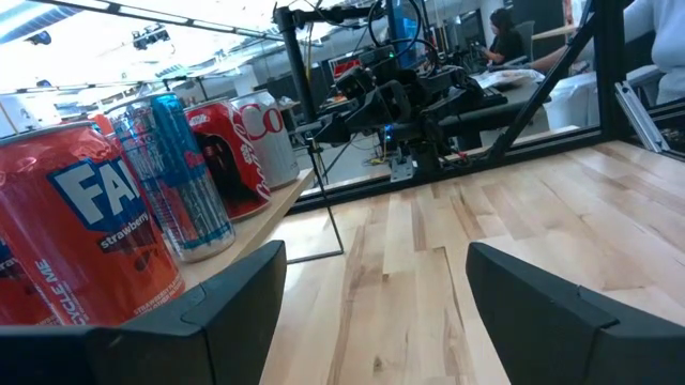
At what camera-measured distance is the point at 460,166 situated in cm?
73.8

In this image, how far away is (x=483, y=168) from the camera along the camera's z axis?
72.8 cm

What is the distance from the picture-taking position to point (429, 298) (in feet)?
1.289

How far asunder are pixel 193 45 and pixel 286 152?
187.30 inches

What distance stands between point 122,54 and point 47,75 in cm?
80.7

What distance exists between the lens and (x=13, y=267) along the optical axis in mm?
211

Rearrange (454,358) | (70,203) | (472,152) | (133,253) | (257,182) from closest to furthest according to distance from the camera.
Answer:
(70,203), (133,253), (454,358), (257,182), (472,152)

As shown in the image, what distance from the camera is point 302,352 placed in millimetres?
373

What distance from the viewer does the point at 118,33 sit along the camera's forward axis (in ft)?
13.433

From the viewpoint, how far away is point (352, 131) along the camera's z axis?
56.9 cm

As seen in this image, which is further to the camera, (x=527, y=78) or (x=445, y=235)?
(x=527, y=78)

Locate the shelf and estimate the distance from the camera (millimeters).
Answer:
(268, 209), 386 millimeters

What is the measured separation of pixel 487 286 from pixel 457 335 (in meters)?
0.272

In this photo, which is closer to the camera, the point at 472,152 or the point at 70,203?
the point at 70,203

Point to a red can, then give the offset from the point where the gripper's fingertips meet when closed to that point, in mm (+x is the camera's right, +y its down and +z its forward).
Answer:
(74, 235), offset (-148, 1, 65)

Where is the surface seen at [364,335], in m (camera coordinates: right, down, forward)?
(0.020, 0.149, 0.369)

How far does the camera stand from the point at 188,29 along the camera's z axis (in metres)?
4.324

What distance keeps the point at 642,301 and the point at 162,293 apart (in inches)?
15.21

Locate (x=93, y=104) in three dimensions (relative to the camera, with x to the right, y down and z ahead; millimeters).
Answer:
(-3048, -1110, 4149)

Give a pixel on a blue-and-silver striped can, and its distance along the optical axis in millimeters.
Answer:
(176, 175), 274 millimeters

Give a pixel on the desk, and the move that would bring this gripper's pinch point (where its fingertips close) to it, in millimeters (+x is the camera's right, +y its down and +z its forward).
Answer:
(514,224), offset (230, 21, 381)
